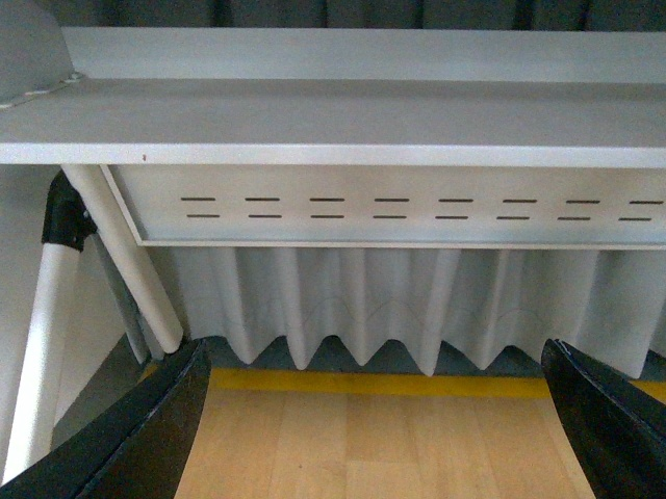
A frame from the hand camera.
Point column 427, row 256 appears at a camera distance of 644 millimetres.
Point column 517, row 331 appears at a camera distance of 782 millimetres.
Point column 597, row 470 appears at a camera distance of 80 millimetres.
Point column 124, row 437 appears at a camera distance of 68 millimetres.
Point column 599, row 395 appears at a camera distance of 79 millimetres.
Point column 342, row 156 appears at a camera distance of 402 millimetres.
Straight-line distance, point column 597, row 470 to point column 124, row 437: 88 millimetres.
